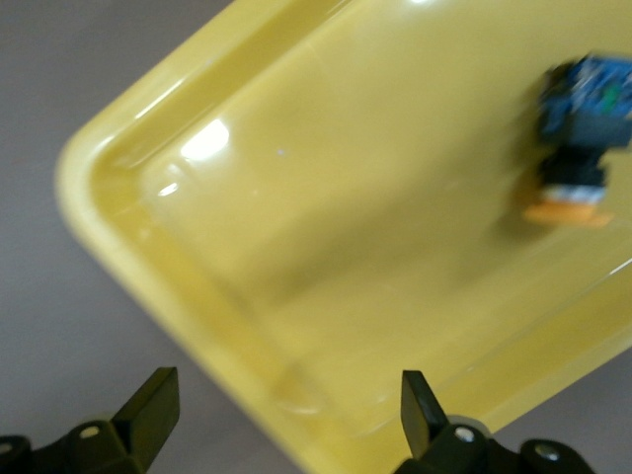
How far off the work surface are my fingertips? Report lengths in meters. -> about 0.068 m
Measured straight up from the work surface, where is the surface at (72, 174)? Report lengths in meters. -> about 0.029 m
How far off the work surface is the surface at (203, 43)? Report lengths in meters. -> about 0.027 m
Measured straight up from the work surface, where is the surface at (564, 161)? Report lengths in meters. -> about 0.020 m
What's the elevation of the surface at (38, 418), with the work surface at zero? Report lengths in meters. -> about 0.000 m
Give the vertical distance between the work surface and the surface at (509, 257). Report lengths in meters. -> about 0.000 m
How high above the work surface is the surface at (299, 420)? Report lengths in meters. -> about 0.024 m
